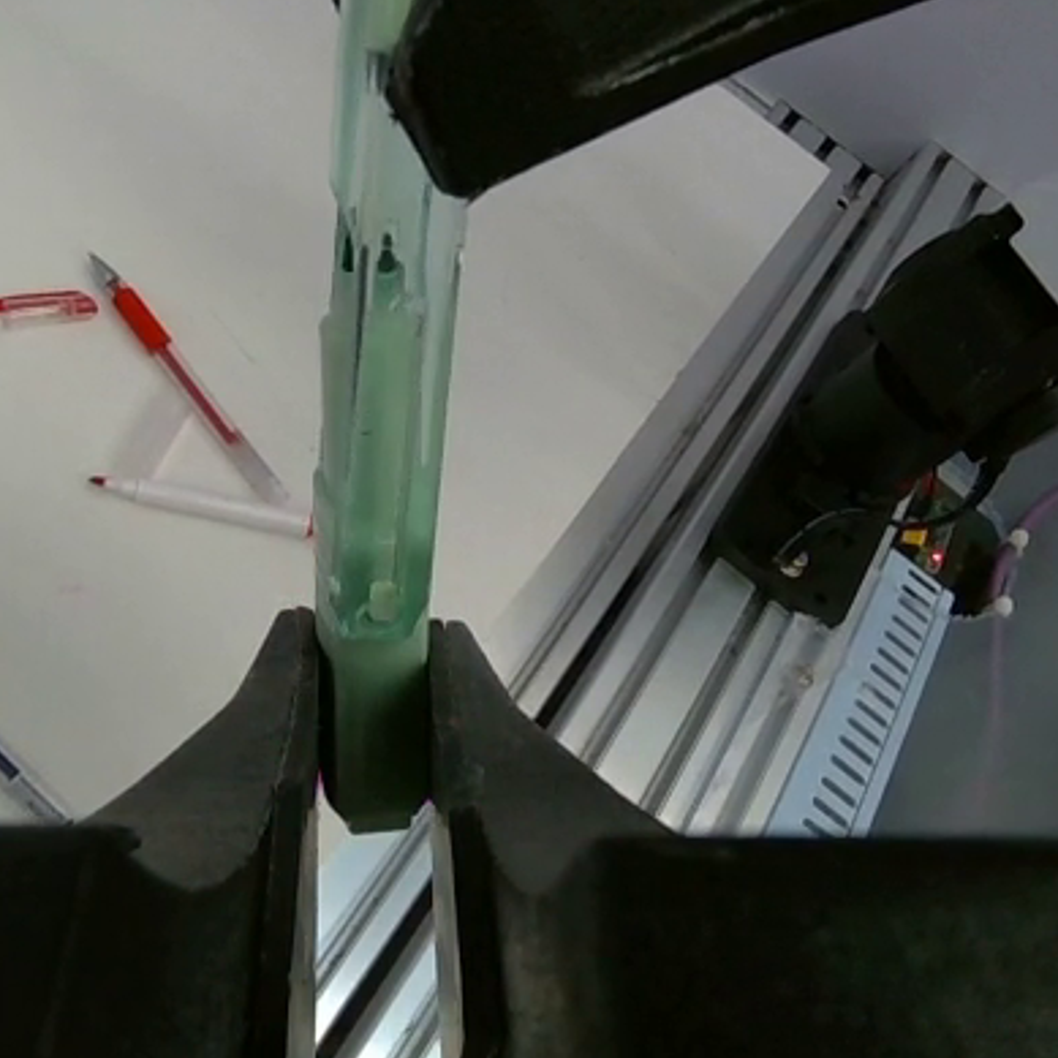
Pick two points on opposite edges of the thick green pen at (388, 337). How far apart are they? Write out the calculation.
Physical size: about 1.3 cm
Opposite edges: (321, 334), (449, 341)
Size in pixels = sqrt((449 - 321)^2 + (341 - 334)^2) = 128 px
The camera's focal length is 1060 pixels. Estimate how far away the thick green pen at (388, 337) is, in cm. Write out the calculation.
Depth = focal length * physical size / size in pixels = 1060 * 1.3 / 128 = 10.8 cm
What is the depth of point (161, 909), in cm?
4.3
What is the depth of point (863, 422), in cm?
47.7
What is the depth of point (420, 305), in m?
0.104
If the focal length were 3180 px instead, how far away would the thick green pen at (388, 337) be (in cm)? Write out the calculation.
Depth = focal length * physical size / size in pixels = 3180 * 1.3 / 128 = 32.3 cm
